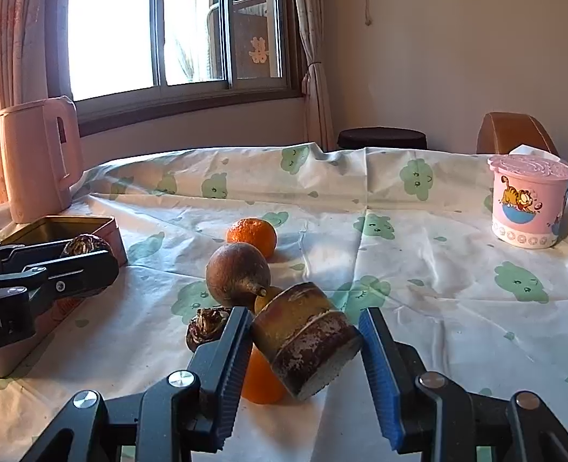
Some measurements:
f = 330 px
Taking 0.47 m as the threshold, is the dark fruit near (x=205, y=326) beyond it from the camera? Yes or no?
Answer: no
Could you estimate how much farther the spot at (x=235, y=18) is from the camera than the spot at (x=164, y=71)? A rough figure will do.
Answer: ~0.3 m
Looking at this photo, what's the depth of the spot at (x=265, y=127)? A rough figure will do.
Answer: ~2.1 m
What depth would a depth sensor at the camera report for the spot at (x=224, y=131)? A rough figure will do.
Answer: ~1.8 m
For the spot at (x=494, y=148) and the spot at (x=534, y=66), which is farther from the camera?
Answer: the spot at (x=534, y=66)
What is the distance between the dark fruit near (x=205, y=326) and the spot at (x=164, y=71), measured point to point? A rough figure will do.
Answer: ~1.6 m
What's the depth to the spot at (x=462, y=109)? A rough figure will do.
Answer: ~2.0 m
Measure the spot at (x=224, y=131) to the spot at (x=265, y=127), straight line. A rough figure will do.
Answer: ~0.4 m
